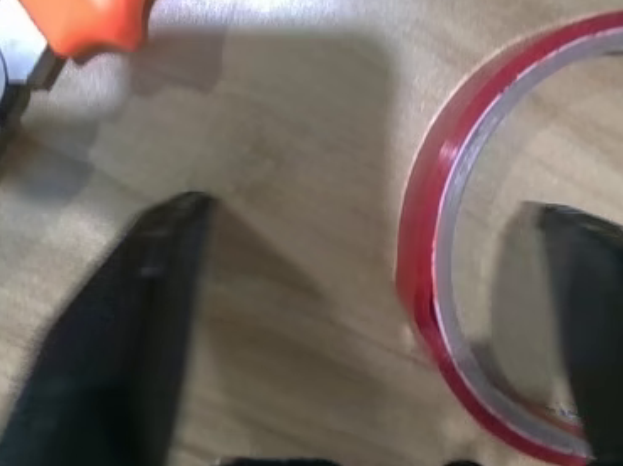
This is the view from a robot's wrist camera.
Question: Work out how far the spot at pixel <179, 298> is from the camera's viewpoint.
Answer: Maybe 4.2in.

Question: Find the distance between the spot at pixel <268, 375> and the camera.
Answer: Approximately 5.2in.

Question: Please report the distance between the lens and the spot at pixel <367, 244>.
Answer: Looks like 5.1in.

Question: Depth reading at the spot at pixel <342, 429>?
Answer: 5.3in from the camera.

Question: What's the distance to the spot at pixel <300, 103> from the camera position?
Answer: It's 4.8in away.

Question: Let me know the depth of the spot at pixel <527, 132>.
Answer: It's about 5.1in away.

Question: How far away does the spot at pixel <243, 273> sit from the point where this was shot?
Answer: Approximately 5.0in.

